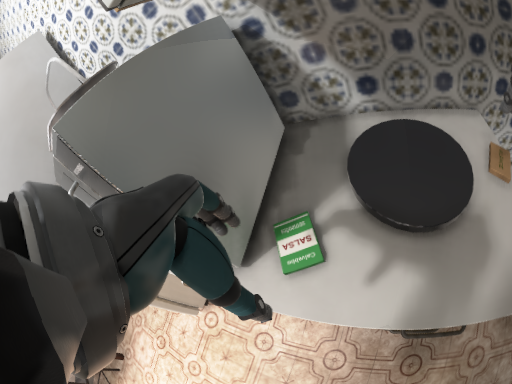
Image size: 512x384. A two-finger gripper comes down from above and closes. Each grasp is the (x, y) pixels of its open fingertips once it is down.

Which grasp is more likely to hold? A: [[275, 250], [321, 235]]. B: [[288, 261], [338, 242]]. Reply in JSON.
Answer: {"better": "A", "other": "finger_hits_object"}

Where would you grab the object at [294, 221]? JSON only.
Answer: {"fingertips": [[274, 251], [322, 233]]}

